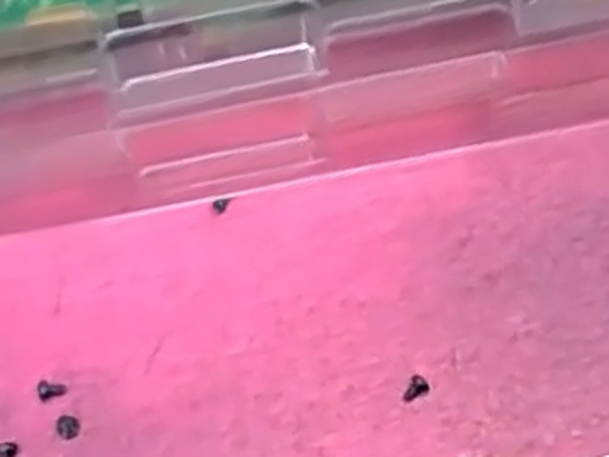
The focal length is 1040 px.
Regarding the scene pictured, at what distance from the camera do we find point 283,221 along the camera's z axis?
27.4cm

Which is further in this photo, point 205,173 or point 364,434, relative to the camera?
point 205,173

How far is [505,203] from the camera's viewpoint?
274 mm

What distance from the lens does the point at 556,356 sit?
9.97 inches

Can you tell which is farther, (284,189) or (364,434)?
(284,189)

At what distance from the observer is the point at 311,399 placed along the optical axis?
25.0 centimetres

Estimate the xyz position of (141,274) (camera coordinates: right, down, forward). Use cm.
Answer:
(-4.2, 1.2, 26.9)

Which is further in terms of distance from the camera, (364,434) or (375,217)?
(375,217)

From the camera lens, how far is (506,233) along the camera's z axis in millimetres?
270

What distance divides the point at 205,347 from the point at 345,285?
39mm

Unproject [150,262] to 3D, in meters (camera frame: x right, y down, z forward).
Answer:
(-0.040, 0.009, 0.270)

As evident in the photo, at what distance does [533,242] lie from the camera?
26.9 centimetres

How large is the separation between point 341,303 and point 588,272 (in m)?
0.064

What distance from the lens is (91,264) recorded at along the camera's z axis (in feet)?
0.890

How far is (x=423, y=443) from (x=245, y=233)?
0.235 ft

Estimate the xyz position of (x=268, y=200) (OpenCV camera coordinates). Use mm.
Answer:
(-9, -8, 277)

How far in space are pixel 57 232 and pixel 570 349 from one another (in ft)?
0.445

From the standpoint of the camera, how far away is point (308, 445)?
245 millimetres

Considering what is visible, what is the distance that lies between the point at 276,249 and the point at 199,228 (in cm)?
2.2

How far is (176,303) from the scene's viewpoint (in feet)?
0.863

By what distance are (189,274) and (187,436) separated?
0.043m
